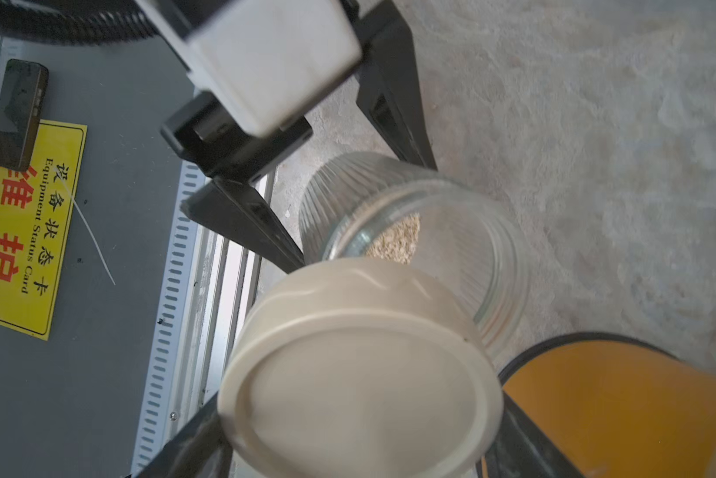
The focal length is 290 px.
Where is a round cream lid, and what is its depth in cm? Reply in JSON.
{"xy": [359, 389], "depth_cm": 8.4}
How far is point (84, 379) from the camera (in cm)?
40.2
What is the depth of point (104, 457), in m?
0.39
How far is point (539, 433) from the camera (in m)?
0.07
